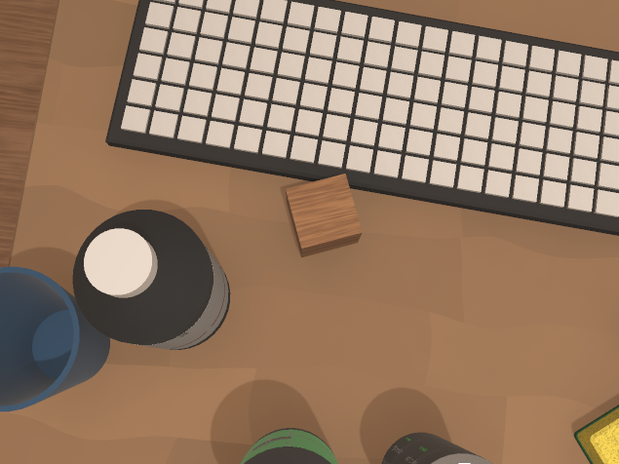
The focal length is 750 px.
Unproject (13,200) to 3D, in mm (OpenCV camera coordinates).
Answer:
(-453, -49, 1171)

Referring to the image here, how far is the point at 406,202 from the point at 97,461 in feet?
0.863

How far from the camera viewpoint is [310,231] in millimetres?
471

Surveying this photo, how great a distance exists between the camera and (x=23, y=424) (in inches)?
19.13

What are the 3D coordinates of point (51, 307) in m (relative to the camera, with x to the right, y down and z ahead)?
(-0.163, 0.048, 0.481)

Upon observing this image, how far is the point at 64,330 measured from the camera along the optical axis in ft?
1.617

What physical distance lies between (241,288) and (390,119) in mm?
152

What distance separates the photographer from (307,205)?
47.4cm

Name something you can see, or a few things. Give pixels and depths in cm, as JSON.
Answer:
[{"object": "bottle", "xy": [150, 282], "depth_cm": 34.7}, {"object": "cube", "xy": [323, 215], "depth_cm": 47.3}, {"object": "keyboard", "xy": [440, 114], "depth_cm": 50.9}]

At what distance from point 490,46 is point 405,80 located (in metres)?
0.066

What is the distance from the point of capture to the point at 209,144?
0.506 meters

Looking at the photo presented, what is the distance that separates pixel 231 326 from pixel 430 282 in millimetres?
136

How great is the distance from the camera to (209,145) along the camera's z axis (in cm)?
50.6

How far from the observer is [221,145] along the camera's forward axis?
19.82 inches

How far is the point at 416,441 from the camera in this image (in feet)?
1.448
